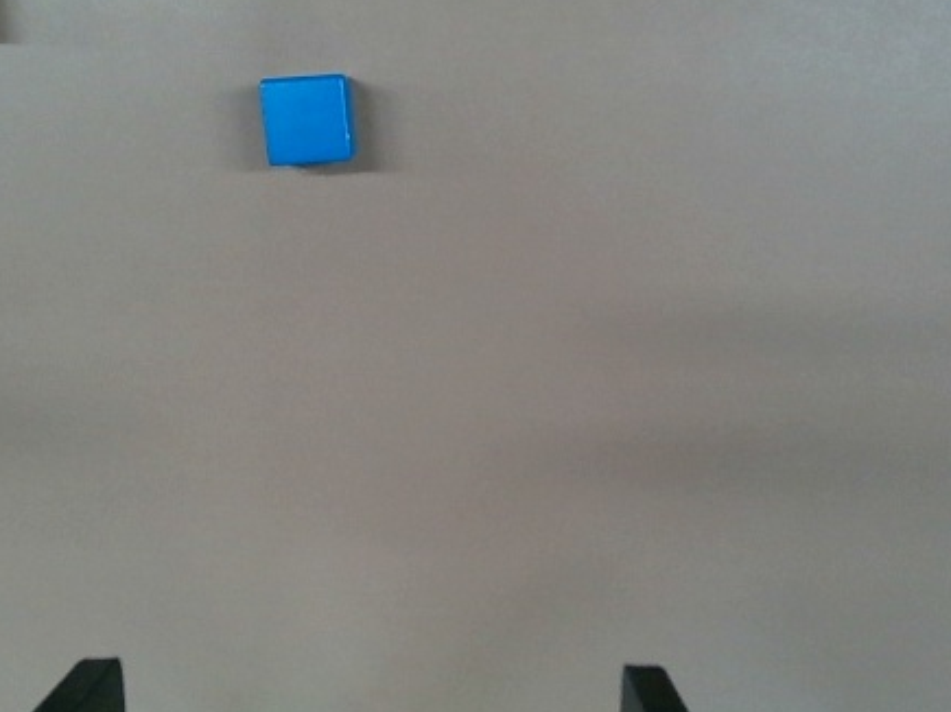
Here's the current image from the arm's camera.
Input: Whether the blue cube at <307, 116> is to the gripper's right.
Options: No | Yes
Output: No
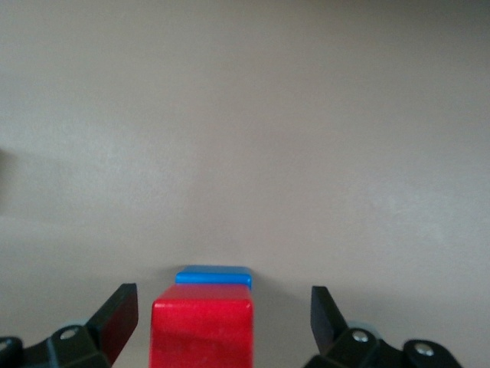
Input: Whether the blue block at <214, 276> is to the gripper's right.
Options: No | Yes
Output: No
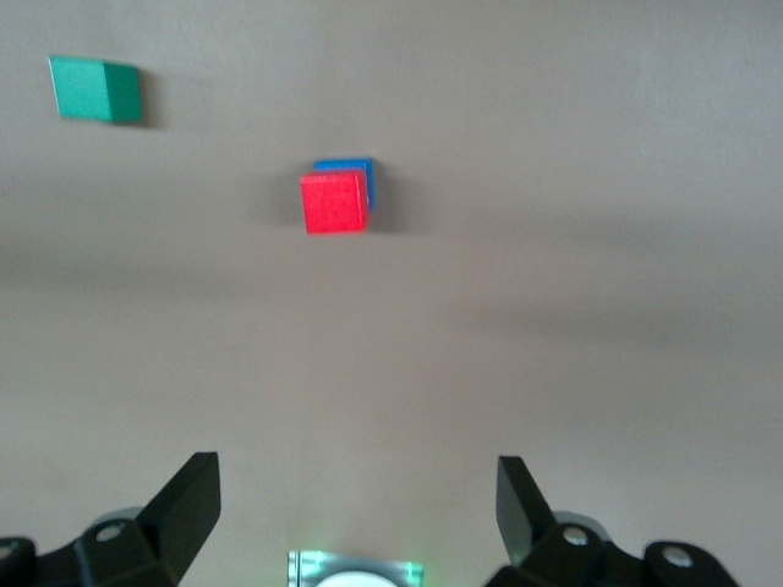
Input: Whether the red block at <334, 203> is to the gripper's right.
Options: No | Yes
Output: No
